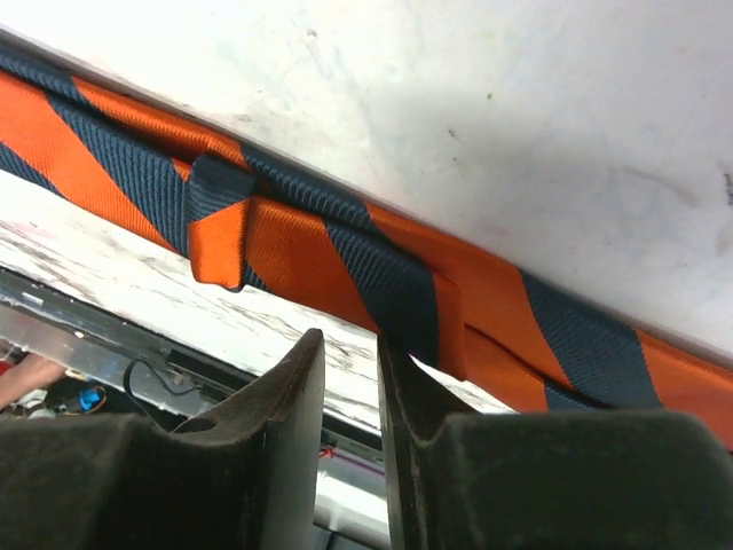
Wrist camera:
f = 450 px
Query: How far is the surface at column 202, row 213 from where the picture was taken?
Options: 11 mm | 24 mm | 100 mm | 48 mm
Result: 100 mm
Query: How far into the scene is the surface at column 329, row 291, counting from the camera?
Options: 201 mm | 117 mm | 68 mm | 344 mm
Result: 117 mm
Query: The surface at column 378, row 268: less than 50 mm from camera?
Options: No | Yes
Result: No
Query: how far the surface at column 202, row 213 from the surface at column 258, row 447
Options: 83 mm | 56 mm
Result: 56 mm
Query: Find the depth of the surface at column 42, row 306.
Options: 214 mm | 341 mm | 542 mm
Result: 341 mm
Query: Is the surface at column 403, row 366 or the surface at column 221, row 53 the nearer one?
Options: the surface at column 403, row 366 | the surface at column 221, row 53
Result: the surface at column 221, row 53
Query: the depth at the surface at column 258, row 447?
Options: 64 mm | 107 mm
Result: 64 mm
